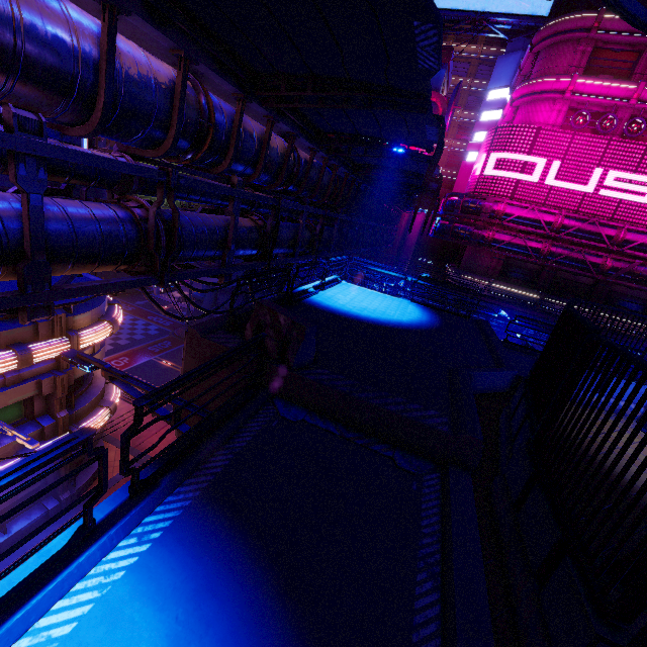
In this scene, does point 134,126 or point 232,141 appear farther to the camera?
point 232,141

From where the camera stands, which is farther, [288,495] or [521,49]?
[521,49]

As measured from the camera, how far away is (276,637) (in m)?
2.86

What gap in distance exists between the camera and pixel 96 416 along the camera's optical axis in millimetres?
15656

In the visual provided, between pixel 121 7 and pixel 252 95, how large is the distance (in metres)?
3.34

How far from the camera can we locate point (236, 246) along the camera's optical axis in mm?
10070

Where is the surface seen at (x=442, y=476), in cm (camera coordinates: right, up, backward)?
(193, -249, -526)

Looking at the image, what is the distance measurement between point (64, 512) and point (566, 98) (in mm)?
42325

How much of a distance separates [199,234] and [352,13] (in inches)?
224

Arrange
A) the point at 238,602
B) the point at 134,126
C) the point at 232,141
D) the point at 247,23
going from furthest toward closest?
1. the point at 232,141
2. the point at 134,126
3. the point at 247,23
4. the point at 238,602

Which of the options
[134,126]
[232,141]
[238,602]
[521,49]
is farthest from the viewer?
[521,49]

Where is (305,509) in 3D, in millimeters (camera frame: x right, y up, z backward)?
(-226, -2370, -4133)

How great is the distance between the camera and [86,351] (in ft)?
48.5

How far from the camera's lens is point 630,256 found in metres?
31.3

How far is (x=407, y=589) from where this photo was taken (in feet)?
11.5

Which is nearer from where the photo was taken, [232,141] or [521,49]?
[232,141]

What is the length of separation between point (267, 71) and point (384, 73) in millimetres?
2797

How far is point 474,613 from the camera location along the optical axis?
3291 mm

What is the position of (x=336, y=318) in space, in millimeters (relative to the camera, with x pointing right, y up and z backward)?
(380, 137, -9727)

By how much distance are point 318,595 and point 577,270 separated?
36206 mm

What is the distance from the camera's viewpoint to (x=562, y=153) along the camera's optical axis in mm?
29484

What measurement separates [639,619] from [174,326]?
4058 centimetres

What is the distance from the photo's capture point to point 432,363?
8.14 m
